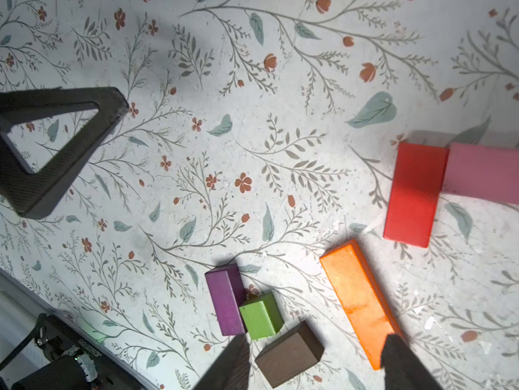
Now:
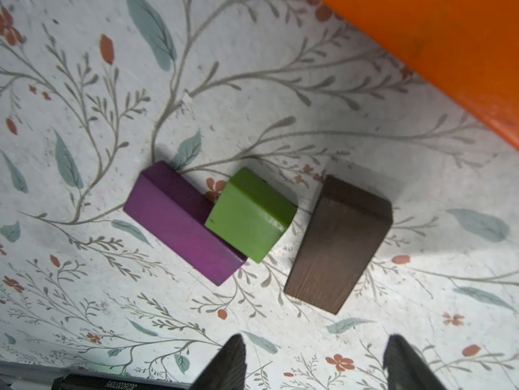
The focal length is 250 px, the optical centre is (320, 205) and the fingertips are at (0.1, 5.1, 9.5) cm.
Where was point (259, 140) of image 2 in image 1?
[283, 288]
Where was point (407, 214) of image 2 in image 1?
[329, 358]
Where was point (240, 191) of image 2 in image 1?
[264, 306]
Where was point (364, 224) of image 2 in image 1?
[307, 354]
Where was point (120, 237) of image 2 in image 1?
[184, 273]
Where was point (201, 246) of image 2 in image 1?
[230, 314]
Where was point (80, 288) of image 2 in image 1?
[130, 276]
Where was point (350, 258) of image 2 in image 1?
[294, 365]
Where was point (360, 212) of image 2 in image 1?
[308, 348]
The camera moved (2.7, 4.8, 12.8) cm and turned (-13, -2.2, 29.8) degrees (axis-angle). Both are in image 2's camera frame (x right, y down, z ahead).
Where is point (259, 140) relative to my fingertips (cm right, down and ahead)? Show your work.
In image 1: (283, 288)
Lens distortion: small, but non-square pixels can throw off triangulation
Depth ≈ 10.4 cm
Right of the camera ≈ -2.5 cm
Down from the camera ≈ -2.5 cm
From the fingertips = (right, down, depth) - fingertips = (-2.5, -2.5, 10.4) - (0.1, 5.1, 9.5) = (-2.6, -7.6, 0.9) cm
If I closed now, would that point be between the fingertips? no
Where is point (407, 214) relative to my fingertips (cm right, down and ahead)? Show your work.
In image 1: (329, 358)
Lens distortion: small, but non-square pixels can throw off triangulation
Depth ≈ 10.7 cm
Right of the camera = (x - centre x) × depth / focal length = (407 - 320) × 10.7 / 250 = 3.7 cm
Down from the camera = (y - centre y) × depth / focal length = (214 - 205) × 10.7 / 250 = 0.4 cm
From the fingertips = (right, down, depth) - fingertips = (3.7, 0.4, 10.7) - (0.1, 5.1, 9.5) = (3.6, -4.7, 1.2) cm
If I closed now, would that point be between the fingertips? no
